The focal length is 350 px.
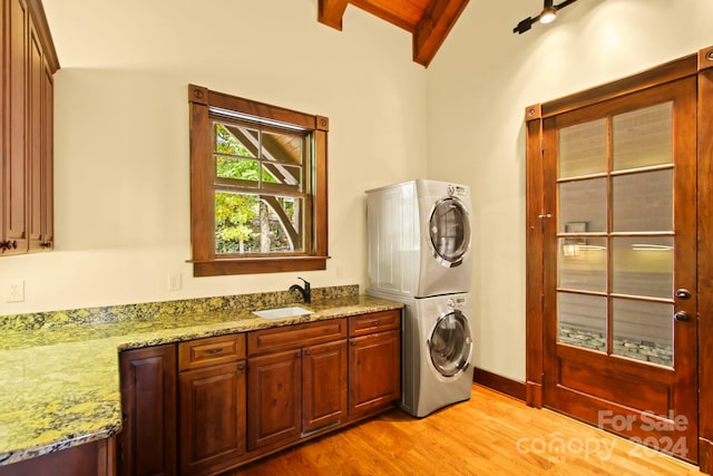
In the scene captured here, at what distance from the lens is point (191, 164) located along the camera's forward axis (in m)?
2.45

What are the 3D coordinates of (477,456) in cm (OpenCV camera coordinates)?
(77, 139, 226)

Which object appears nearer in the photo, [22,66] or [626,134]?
[22,66]

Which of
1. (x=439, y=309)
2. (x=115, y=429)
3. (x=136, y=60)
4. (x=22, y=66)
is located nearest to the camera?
(x=115, y=429)

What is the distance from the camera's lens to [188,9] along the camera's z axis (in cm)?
247

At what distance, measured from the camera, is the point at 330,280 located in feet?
10.3

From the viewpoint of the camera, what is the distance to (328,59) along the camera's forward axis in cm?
314

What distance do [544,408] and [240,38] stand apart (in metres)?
3.76

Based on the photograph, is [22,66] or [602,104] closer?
[22,66]

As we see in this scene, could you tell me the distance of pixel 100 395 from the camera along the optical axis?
3.68ft

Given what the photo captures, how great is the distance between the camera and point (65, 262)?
81.7 inches

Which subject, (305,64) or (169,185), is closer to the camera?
(169,185)

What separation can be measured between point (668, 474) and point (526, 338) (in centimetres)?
113

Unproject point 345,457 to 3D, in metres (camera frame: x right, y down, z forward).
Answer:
(-0.07, 1.39, 2.24)

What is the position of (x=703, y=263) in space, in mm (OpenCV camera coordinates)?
(2075, 153, 2115)

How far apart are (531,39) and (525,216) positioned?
4.86ft

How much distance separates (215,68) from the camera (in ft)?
8.45

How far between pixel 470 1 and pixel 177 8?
2631 millimetres

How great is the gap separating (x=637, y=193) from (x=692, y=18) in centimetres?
107

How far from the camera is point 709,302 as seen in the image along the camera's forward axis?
210 centimetres

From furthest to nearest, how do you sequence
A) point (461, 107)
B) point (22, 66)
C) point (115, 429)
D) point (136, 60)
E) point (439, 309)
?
point (461, 107) → point (439, 309) → point (136, 60) → point (22, 66) → point (115, 429)

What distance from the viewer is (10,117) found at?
4.20 feet

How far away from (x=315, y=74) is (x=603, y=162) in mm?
2371
